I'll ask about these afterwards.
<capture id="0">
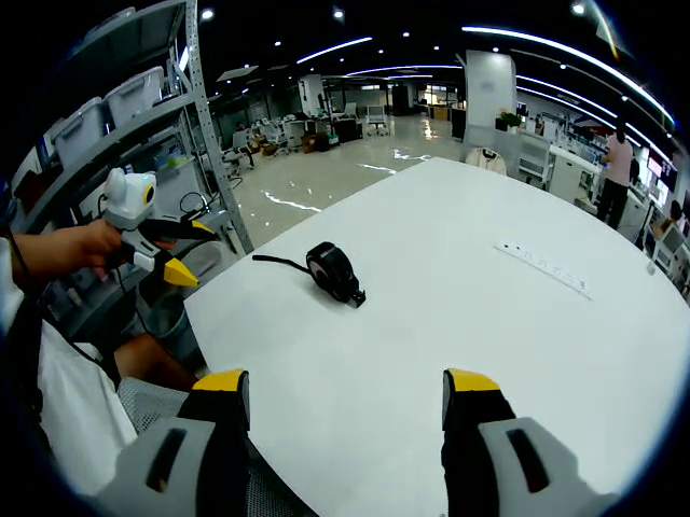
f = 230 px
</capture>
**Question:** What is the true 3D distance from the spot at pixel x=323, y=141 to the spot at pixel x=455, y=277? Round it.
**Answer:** ~4.60 m

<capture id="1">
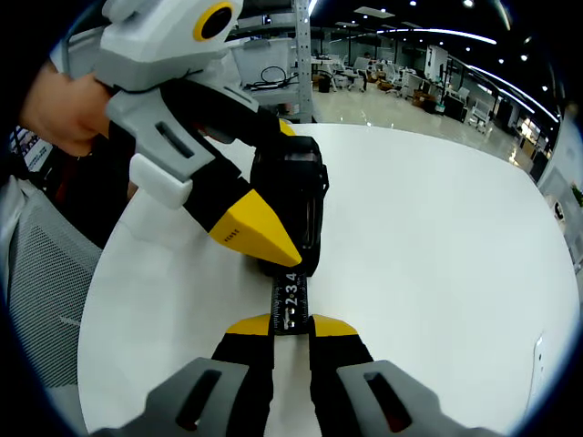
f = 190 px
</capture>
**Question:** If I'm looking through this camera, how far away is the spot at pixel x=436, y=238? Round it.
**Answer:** ~0.16 m

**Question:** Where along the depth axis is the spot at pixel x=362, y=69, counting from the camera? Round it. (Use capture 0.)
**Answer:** ~4.65 m

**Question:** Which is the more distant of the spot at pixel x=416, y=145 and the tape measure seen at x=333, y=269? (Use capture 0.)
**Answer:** The spot at pixel x=416, y=145

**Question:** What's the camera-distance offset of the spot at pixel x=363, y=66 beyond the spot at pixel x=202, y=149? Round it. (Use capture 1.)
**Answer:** ~2.89 m

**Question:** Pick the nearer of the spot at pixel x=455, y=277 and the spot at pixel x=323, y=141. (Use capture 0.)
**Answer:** The spot at pixel x=455, y=277

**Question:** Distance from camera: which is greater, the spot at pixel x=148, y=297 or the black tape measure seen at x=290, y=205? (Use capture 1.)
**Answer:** The spot at pixel x=148, y=297

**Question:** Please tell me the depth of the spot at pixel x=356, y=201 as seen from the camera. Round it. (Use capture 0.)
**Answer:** ~0.66 m

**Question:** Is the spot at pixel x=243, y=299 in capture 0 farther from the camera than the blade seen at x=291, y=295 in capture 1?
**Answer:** Yes

